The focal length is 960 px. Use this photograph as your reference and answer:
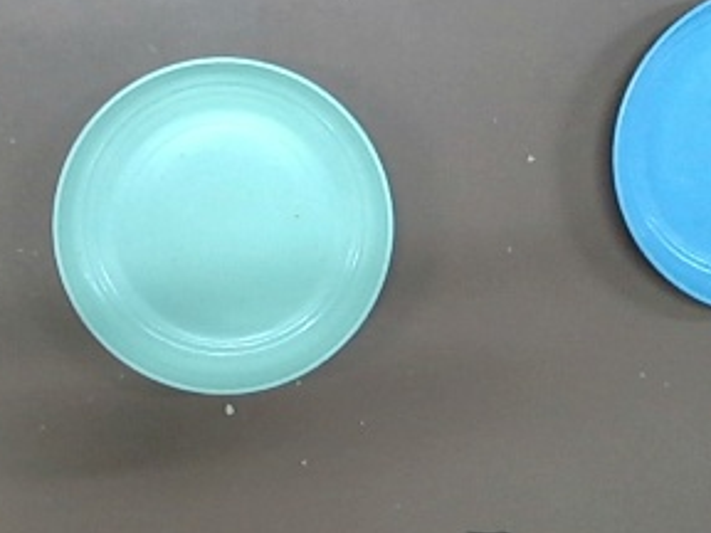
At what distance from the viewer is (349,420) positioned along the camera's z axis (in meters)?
0.61

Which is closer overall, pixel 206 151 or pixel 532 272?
pixel 206 151

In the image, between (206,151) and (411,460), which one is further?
(411,460)

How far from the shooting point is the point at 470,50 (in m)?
0.58

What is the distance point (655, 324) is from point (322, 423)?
216mm

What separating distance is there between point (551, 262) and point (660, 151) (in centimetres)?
9.2

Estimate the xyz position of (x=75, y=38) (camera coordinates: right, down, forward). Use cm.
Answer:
(-16.7, -13.6, 54.8)

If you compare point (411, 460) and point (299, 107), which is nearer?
point (299, 107)

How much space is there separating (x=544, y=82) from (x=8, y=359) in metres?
0.37

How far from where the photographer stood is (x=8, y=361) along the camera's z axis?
579 millimetres

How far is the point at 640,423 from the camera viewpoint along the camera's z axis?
2.079 feet

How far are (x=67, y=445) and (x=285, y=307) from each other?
0.16 meters

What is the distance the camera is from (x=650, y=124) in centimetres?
58.6

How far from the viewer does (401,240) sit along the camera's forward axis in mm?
594

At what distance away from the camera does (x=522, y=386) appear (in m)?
0.62

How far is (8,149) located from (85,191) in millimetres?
56

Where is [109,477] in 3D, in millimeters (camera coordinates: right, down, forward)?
(-155, 133, 600)

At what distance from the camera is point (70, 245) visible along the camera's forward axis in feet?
1.81

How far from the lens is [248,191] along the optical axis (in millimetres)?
570

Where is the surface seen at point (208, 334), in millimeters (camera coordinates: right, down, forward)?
(-90, 41, 582)

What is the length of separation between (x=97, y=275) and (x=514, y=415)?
0.27 m
